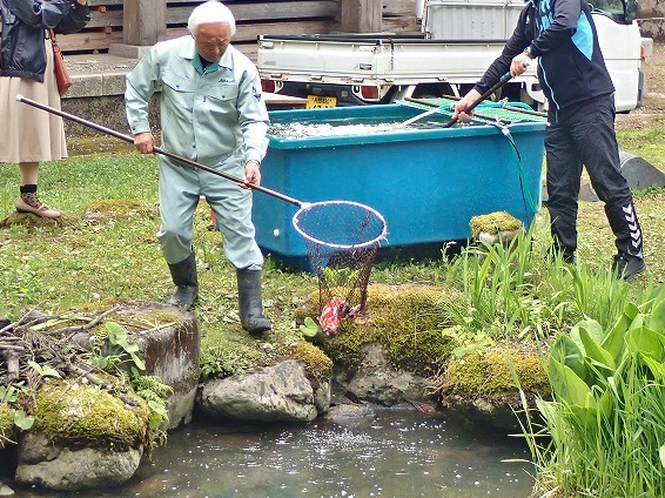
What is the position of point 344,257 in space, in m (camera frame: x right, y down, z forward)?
(0.06, 0.04, 6.83)

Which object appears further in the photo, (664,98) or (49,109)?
(664,98)

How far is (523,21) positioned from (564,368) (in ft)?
10.3

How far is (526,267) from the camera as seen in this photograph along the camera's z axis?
7.08 meters

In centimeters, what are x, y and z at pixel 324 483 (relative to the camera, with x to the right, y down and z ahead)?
(-3, 101, 580)

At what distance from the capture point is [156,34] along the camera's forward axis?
1398cm

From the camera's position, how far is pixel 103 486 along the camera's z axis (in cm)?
560

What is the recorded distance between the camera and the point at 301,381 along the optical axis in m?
6.35

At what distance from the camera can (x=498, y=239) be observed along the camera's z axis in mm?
7445

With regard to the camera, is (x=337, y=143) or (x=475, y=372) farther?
(x=337, y=143)

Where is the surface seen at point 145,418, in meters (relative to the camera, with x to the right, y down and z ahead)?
(-0.79, 0.71, 5.67)

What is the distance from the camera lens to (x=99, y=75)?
42.1 feet

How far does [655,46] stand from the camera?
66.2 ft

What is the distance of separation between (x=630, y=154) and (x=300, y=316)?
189 inches

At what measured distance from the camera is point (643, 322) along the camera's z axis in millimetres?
5020

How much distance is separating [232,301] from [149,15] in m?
7.47

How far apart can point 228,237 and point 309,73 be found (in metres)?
5.59

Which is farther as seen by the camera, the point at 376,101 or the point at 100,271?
the point at 376,101

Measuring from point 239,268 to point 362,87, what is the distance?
5.47m

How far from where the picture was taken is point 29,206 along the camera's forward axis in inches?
342

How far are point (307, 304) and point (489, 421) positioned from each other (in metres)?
1.15

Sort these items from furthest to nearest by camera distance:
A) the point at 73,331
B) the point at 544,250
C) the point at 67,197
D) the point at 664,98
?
the point at 664,98 → the point at 67,197 → the point at 544,250 → the point at 73,331

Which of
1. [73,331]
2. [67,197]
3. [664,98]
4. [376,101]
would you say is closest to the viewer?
[73,331]
